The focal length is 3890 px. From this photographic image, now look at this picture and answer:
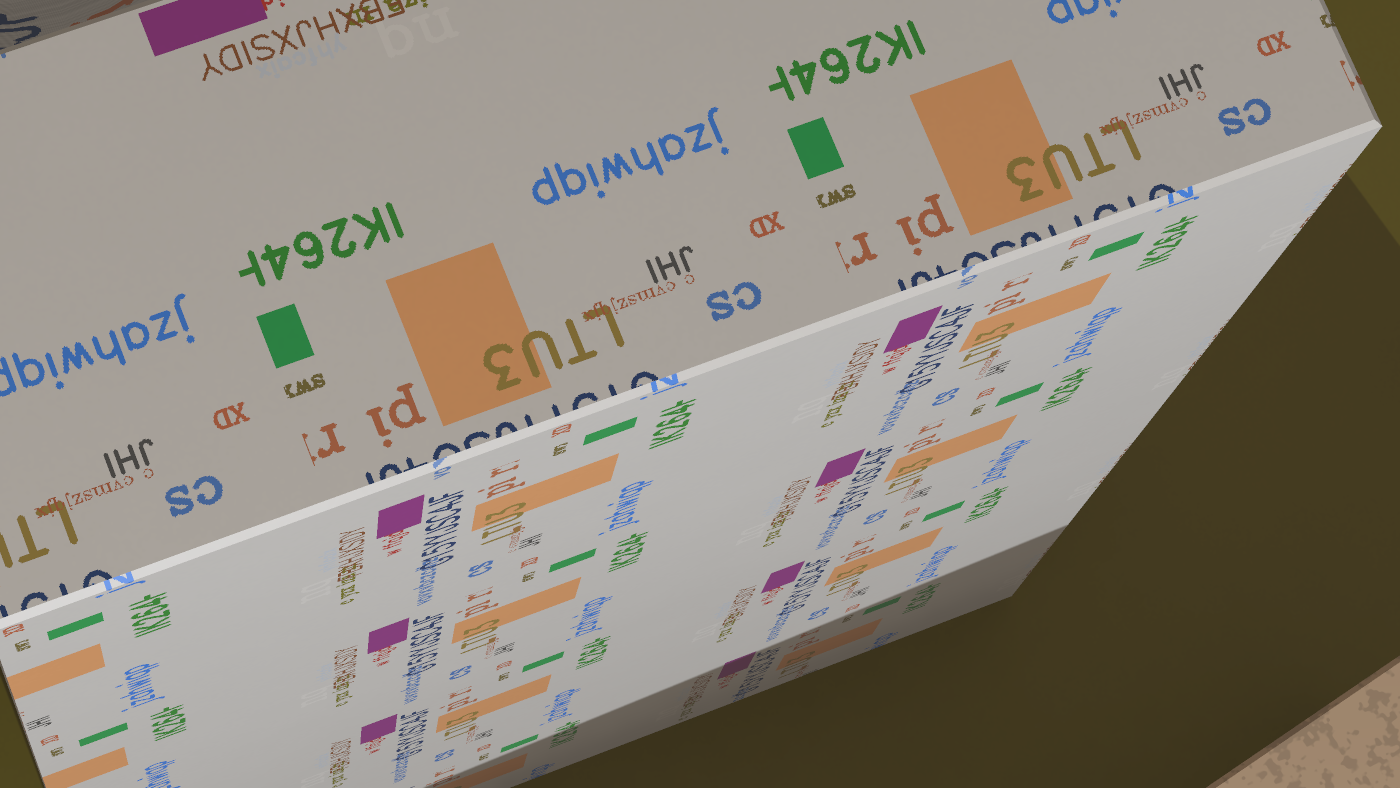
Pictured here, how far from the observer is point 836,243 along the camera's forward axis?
0.403 m

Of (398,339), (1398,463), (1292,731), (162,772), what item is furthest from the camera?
(1398,463)

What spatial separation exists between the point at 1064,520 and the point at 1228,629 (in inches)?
2.58

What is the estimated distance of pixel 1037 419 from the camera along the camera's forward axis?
49.4 centimetres

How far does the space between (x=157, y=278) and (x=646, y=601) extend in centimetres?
12.8

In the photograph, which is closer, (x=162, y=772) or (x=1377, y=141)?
(x=162, y=772)

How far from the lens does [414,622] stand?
461mm

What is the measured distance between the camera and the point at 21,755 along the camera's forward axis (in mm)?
607

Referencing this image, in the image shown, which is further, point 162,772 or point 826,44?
point 162,772

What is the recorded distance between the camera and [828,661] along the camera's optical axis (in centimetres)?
61.8

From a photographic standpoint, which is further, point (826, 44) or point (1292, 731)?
point (1292, 731)

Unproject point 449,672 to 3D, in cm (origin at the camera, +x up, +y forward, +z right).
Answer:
(-3.6, 50.0, -3.2)

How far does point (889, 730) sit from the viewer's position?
0.622 metres

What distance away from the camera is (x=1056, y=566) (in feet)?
2.073

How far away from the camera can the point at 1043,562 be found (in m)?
0.632

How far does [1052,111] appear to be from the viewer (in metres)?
0.409

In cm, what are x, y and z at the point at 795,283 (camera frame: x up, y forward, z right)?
(1.1, 40.1, 1.0)

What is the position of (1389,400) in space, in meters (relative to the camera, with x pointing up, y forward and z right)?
(-0.001, 0.645, 0.114)

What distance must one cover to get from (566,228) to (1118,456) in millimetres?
162

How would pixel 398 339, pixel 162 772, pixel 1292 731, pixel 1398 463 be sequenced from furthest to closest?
pixel 1398 463, pixel 1292 731, pixel 162 772, pixel 398 339

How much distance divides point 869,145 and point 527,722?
0.576 ft

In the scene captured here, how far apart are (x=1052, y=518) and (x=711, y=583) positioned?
3.05 inches

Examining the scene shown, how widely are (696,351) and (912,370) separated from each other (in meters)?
0.046
